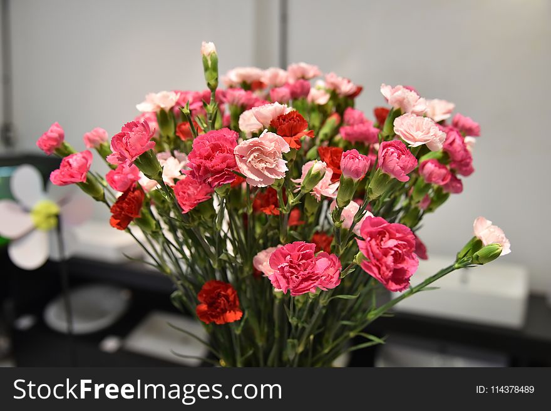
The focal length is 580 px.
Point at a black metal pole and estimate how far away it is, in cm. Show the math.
Position in the image: (66, 294)
Edges: (58, 216), (74, 365)
Apparent size = √((74 − 58)² + (365 − 216)²) = 150 px
True size ≈ 20.0 cm
Distance from the camera = focal length × true size / apparent size = 580 × 20.0 / 150 = 77.3 cm
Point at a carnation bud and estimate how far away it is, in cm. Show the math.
Position in the image: (210, 64)
Edges: (207, 42), (213, 91)
Apparent size = √((213 − 207)² + (91 − 42)²) = 49 px
True size ≈ 3.9 cm
Distance from the camera = focal length × true size / apparent size = 580 × 3.9 / 49 = 46.2 cm
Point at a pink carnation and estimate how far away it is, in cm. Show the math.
Position in the image: (388, 253)
Edges: (372, 217), (404, 289)
Apparent size = √((404 − 372)² + (289 − 217)²) = 79 px
True size ≈ 5.0 cm
Distance from the camera = focal length × true size / apparent size = 580 × 5.0 / 79 = 36.7 cm
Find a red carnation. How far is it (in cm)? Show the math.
Position in the image: (218, 303)
Edges: (202, 286), (235, 320)
Apparent size = √((235 − 202)² + (320 − 286)²) = 47 px
True size ≈ 3.6 cm
Distance from the camera = focal length × true size / apparent size = 580 × 3.6 / 47 = 44.4 cm
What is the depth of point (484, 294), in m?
0.964
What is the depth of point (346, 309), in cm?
48.5
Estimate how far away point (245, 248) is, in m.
0.478
